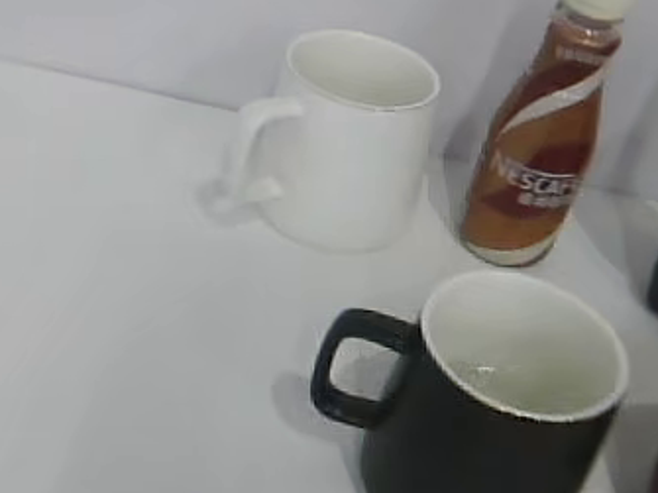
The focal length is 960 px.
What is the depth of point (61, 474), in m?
0.370
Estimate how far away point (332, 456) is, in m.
0.407
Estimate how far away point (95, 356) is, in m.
0.421
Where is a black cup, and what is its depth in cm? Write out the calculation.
Position in the image: (488, 425)
Endpoints: (324, 340), (589, 468)
Apparent span = sqrt((589 - 324)**2 + (468 - 340)**2) = 294 px
Actual span ~ 11.0 cm
Depth = focal length * actual span / apparent span = 960 * 11.0 / 294 = 35.9 cm
